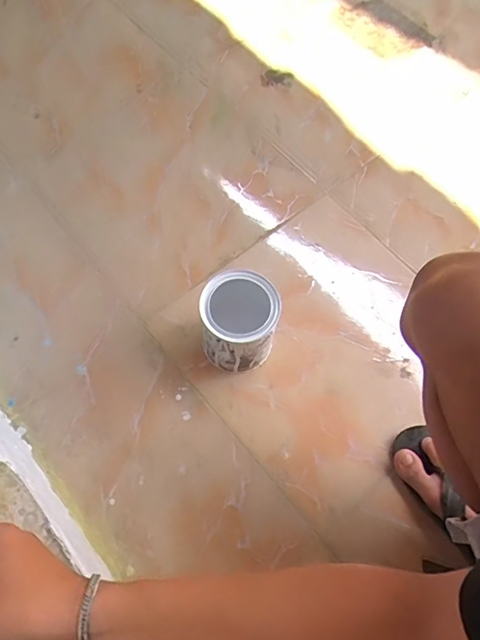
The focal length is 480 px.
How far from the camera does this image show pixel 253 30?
1155mm

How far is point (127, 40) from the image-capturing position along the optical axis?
1017 millimetres

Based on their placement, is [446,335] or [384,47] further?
[384,47]

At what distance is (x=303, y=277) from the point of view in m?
0.773

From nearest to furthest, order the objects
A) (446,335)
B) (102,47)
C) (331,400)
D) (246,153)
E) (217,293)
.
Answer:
(446,335) < (217,293) < (331,400) < (246,153) < (102,47)

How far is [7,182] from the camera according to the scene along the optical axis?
0.843 metres

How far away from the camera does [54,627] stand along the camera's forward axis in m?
0.332

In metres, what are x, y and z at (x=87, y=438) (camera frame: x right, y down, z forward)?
(-0.215, 0.168, 0.675)

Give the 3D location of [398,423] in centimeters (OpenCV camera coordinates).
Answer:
(23.0, 15.0, 69.3)

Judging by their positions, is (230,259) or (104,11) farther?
(104,11)

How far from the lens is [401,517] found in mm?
642

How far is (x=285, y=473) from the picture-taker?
26.09 inches

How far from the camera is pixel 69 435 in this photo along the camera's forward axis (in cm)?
67.7

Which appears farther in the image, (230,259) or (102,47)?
(102,47)

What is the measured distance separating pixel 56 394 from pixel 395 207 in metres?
0.650

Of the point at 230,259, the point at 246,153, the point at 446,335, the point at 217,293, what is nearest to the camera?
the point at 446,335

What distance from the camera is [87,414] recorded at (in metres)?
0.688

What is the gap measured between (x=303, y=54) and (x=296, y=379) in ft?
2.734

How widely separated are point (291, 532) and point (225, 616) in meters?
0.318

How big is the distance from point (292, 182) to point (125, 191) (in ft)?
0.978

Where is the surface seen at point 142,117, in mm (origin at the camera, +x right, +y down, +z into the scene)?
(-187, -388, 915)

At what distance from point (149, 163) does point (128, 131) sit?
88mm

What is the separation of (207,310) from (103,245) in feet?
0.934
